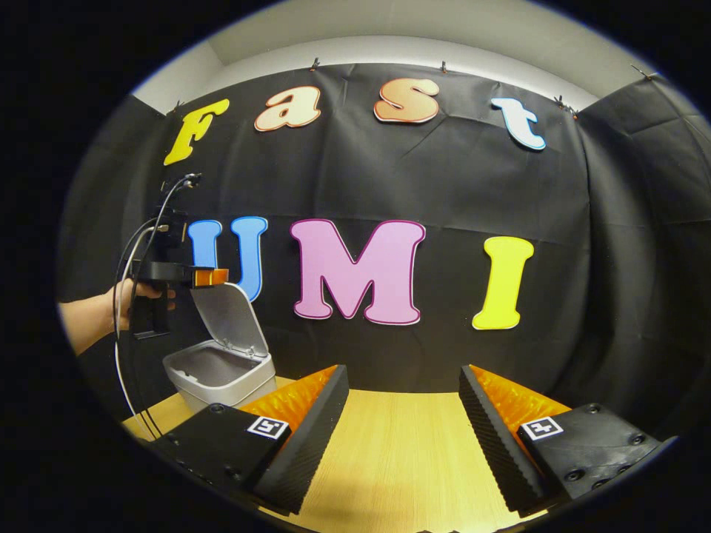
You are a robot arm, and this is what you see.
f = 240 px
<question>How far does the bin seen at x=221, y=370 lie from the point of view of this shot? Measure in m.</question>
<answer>approximately 0.467 m</answer>
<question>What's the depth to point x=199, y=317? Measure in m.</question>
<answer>approximately 0.675 m</answer>
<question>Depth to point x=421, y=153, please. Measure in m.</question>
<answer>approximately 0.564 m</answer>
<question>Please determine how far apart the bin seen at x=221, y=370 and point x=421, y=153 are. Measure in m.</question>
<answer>approximately 0.826 m</answer>
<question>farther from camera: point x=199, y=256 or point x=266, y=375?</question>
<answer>point x=199, y=256</answer>
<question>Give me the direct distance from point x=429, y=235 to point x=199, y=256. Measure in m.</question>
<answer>approximately 0.698 m</answer>
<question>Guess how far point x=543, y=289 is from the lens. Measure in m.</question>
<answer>approximately 0.531 m</answer>
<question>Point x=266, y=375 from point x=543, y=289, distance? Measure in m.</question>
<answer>approximately 0.766 m</answer>
